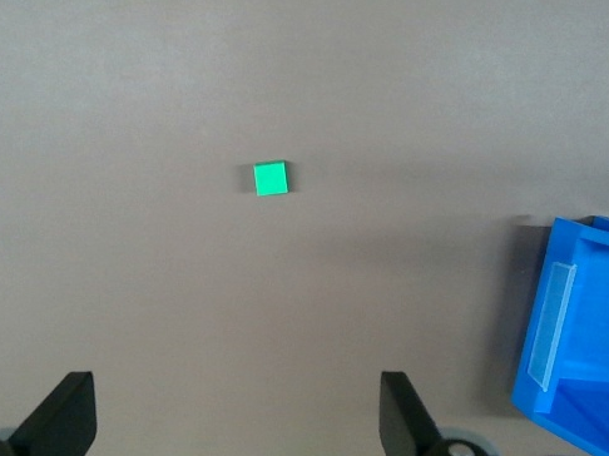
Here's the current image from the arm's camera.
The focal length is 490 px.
Measure the sideways offset of the green cube at [270, 179] from the jaws. -> 10 mm right
Is the gripper going to be short of the green cube at [270, 179] even after moving 230 mm in the direction it points? -> yes
The green cube at [270, 179] relative to the end effector axis, up/down, as seen from the wrist camera? -> 74 mm up
